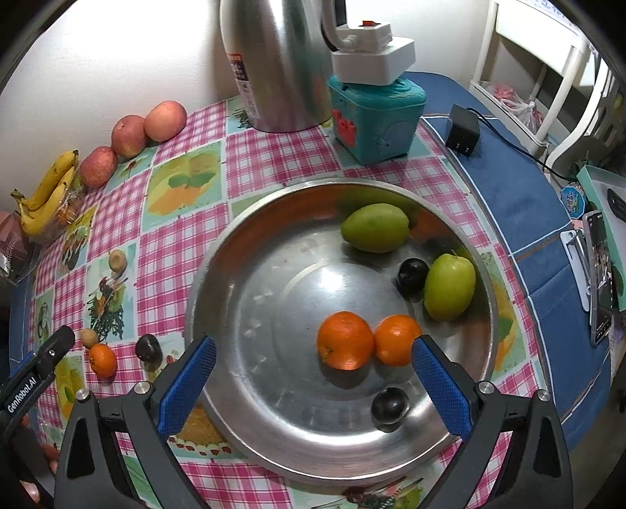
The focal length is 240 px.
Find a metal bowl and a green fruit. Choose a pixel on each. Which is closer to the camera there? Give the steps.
Metal bowl: at (243, 410), depth: about 15.6 cm
Green fruit: at (375, 228), depth: about 17.8 cm
Depths: 15.6 < 17.8
Closer: metal bowl
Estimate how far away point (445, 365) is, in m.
0.08
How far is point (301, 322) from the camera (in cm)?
19.2
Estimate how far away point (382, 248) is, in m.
0.19
